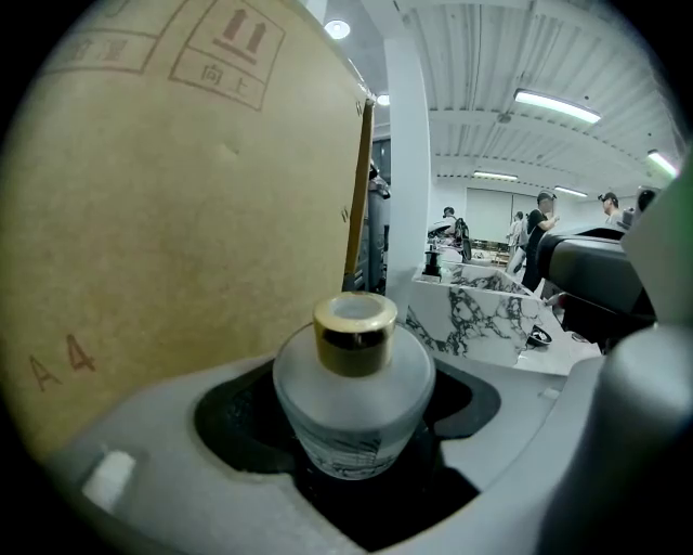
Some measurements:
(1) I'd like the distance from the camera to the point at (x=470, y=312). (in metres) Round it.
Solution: 0.47 metres.
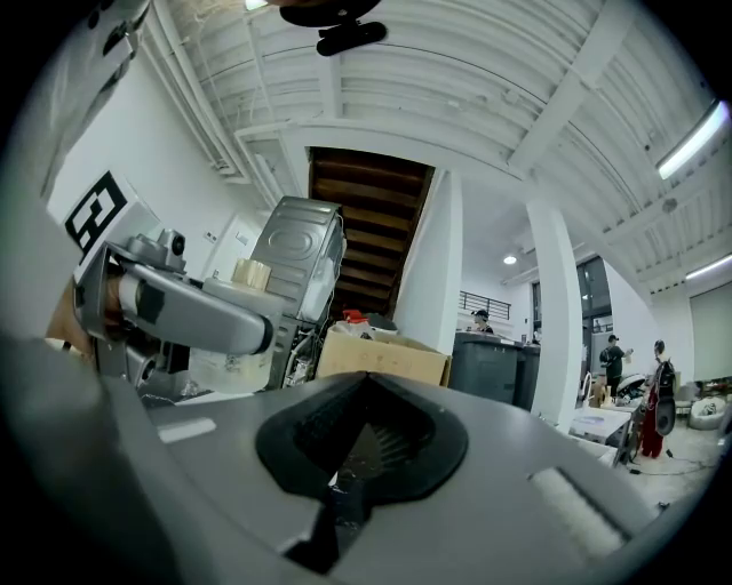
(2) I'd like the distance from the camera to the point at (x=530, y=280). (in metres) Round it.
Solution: 5.48 metres.
